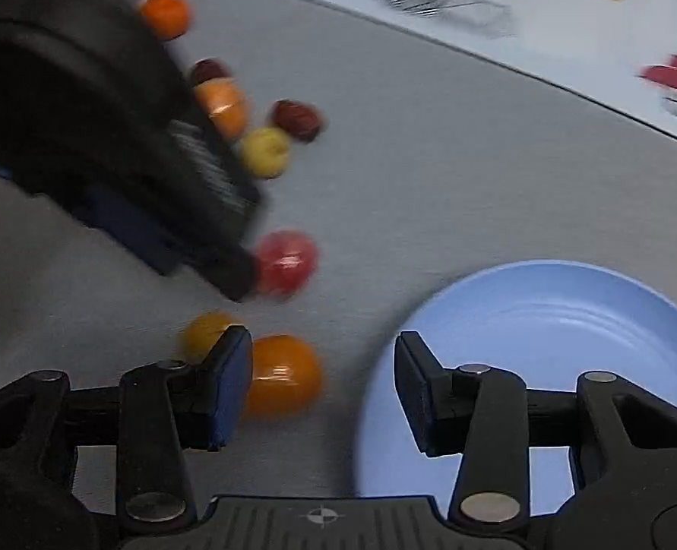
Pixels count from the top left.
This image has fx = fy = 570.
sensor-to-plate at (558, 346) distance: 10.5 in
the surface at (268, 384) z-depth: 8.6 in
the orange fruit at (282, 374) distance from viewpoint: 8.7 in
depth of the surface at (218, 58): 14.9 in
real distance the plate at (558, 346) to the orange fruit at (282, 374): 5.5 in
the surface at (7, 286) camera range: 10.2 in
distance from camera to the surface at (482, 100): 15.1 in
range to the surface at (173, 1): 14.7 in
